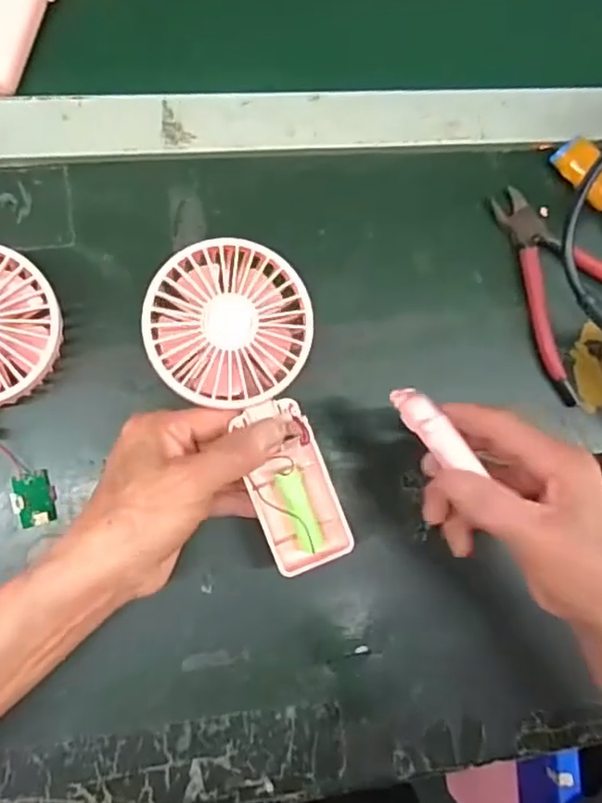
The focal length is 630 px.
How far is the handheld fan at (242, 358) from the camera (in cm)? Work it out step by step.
Edges: (172, 255), (354, 548)
Actual span ≈ 19.0 cm
Span in the image = √((354 − 172)² + (548 − 255)²) = 345 px
Depth = focal length × actual span ÷ span in the image = 630 × 19.0 ÷ 345 = 34.7 cm
